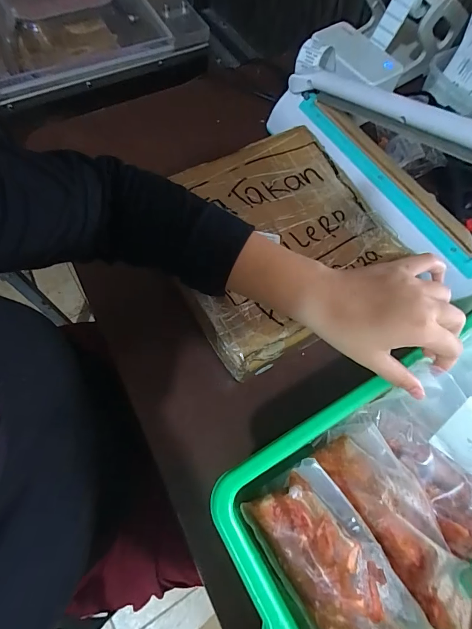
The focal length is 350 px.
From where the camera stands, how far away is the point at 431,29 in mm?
583

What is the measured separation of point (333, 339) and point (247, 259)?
0.097 metres

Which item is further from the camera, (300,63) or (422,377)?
(300,63)

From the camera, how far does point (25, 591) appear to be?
22.8cm

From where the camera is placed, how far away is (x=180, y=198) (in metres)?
0.316

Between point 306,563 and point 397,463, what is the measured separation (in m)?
0.132

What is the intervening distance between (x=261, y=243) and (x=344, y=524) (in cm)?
25.5

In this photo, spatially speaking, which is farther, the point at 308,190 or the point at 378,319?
the point at 308,190

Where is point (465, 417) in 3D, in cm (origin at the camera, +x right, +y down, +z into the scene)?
(20.2, 9.0, 32.6)

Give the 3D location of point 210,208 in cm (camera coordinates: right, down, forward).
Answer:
(-2.4, -9.8, 31.9)

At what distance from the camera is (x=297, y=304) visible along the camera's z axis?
288 millimetres

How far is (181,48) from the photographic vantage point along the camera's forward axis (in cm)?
60.7

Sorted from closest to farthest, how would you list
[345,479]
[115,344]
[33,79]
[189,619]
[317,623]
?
[317,623], [345,479], [115,344], [33,79], [189,619]

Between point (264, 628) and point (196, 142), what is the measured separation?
0.672 m

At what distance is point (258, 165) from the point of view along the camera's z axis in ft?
1.483

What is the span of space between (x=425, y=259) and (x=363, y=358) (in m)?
0.102

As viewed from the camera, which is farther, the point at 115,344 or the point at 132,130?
the point at 132,130

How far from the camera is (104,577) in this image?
1.455 ft

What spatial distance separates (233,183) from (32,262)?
252 mm

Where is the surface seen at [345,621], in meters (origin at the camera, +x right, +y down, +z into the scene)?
(0.082, 0.232, 0.278)

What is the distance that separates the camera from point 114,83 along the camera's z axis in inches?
23.64

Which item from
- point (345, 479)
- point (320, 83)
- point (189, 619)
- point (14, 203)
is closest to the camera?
point (14, 203)

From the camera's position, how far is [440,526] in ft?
1.151
